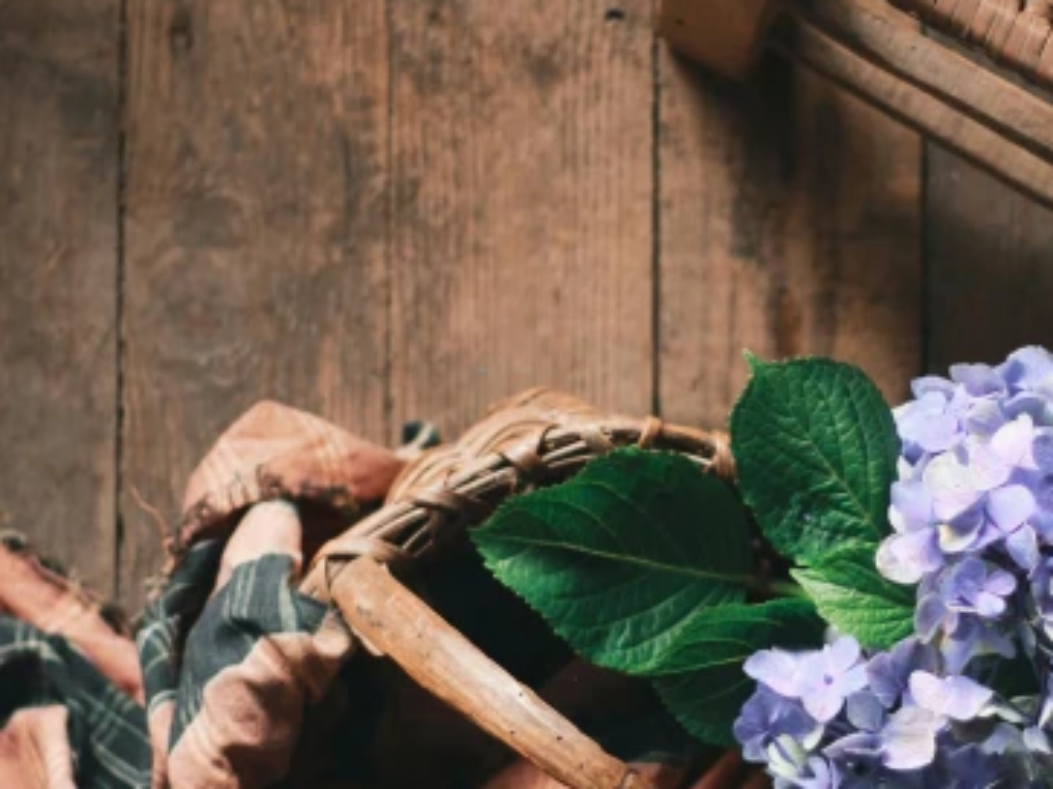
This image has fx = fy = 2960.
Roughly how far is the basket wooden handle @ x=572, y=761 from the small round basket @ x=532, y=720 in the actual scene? 2 cm
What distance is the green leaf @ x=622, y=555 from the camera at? 103 cm
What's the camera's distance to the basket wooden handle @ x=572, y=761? 98 cm
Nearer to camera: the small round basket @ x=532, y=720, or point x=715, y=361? the small round basket @ x=532, y=720
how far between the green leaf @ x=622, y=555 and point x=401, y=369 32 cm
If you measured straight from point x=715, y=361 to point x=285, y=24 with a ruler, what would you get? 24 cm
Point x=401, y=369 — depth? 131 cm
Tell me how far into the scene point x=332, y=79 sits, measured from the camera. 132 cm
